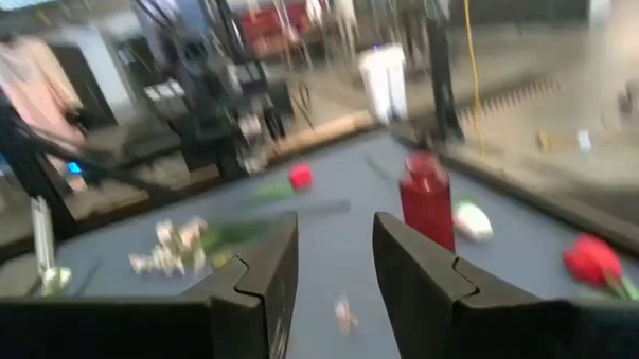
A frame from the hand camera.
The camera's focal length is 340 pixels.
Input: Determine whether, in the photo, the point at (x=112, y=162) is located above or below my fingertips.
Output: above
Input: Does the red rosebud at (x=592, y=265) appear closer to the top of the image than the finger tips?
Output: no
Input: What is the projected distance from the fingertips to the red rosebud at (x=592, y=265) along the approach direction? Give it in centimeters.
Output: 18.2
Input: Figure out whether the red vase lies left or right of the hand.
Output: right
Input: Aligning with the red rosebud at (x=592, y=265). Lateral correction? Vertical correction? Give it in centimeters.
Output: right: 27.1, down: 14.6
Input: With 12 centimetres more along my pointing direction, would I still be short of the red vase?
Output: yes
